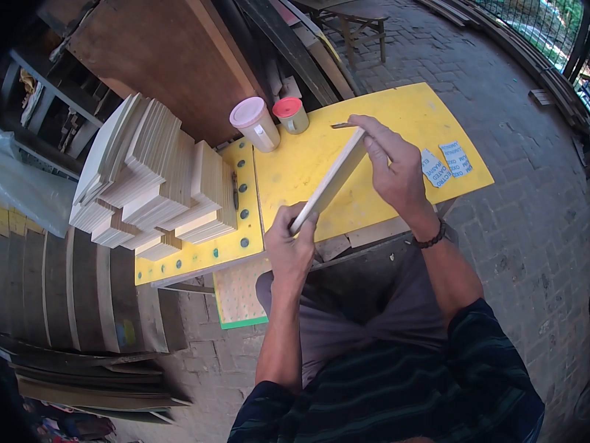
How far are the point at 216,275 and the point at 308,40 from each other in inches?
38.55

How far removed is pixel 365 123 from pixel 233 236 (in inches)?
17.82

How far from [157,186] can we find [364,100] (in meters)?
0.600

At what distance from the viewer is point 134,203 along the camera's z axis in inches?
14.69

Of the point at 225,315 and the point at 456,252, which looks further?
the point at 225,315

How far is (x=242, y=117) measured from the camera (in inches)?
20.37

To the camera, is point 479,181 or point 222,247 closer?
point 479,181

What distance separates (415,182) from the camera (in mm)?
237

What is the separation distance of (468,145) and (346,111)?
1.180 feet

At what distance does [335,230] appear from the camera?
0.500m

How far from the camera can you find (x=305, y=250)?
32.0cm

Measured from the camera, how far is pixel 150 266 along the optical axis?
2.243 feet

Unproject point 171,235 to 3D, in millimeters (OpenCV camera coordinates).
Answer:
(-377, 41, 618)

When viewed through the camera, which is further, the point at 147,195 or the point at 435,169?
the point at 435,169

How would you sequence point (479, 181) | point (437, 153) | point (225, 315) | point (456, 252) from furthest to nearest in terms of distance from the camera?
point (225, 315) > point (437, 153) > point (479, 181) > point (456, 252)

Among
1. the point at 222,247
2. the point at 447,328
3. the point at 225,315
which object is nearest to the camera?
the point at 447,328

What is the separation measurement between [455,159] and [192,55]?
66.9cm

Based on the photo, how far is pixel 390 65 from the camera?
1.247m

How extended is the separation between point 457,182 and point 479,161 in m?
0.098

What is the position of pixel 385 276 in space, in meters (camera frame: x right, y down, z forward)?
(0.407, 0.250, 0.945)

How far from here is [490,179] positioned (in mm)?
391

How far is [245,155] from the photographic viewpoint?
0.672 meters

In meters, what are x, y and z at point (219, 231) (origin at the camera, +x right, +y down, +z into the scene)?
(-0.199, 0.025, 0.572)
